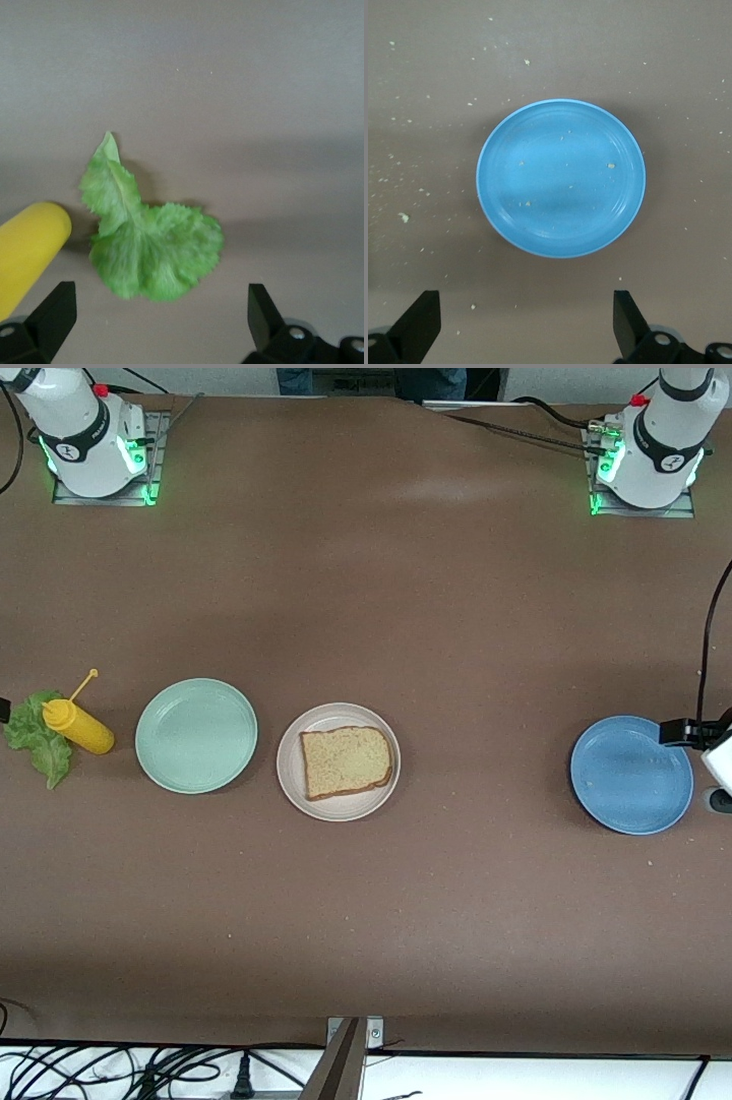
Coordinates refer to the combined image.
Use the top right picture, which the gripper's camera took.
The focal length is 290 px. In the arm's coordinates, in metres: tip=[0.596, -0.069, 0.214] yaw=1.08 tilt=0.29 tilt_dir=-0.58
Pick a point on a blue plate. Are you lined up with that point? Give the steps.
Blue plate: at (560, 178)
Going straight down, the gripper lands at: (542, 172)
Offset right in the image ≈ 0.023 m
Offset up in the image ≈ -0.007 m
Image right, in the arm's axes = (cos(yaw), sin(yaw)) = (cos(1.08), sin(1.08)) = (0.471, 0.882)
Image up, in the arm's axes = (-sin(yaw), cos(yaw)) = (-0.882, 0.471)
Move = offset right × image right + offset up × image up = 0.023 × (0.471, 0.882) + (-0.007) × (-0.882, 0.471) = (0.017, 0.017) m
New position = tip + move = (0.596, -0.069) + (0.017, 0.017) = (0.613, -0.052) m
Length of the move = √(0.017² + 0.017²) = 0.024 m
Lined up (within 0.02 m)? 0.024 ≥ 0.02, so no
